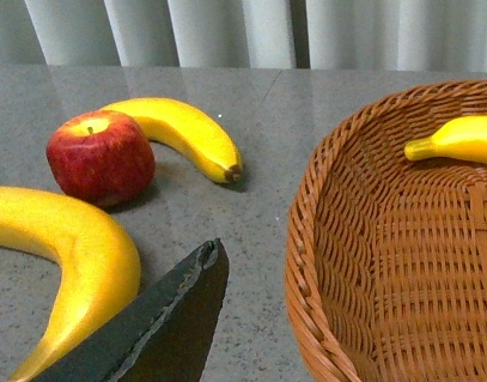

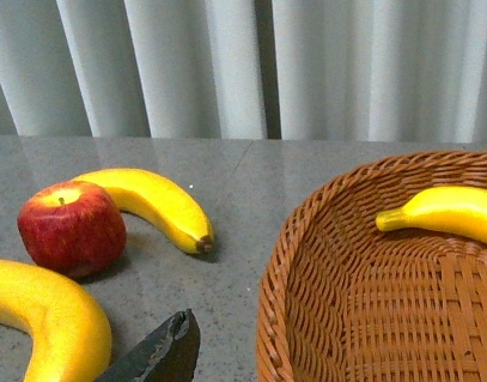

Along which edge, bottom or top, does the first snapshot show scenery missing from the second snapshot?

bottom

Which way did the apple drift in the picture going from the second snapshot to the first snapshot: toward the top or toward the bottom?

toward the top

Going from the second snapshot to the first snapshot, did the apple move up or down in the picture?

up

